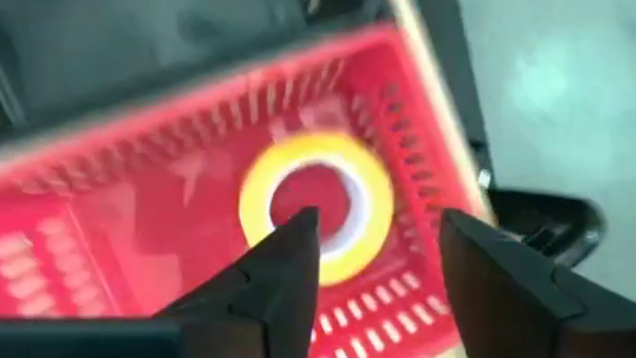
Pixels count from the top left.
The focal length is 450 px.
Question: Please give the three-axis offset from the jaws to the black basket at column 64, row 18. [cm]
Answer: 12.4 to the left, 4.3 up and 9.3 forward

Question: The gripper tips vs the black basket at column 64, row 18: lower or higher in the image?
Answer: lower

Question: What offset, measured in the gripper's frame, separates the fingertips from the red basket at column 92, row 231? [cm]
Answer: 11.3 to the left, 3.8 down and 6.4 forward

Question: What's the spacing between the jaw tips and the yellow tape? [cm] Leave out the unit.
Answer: 8.0

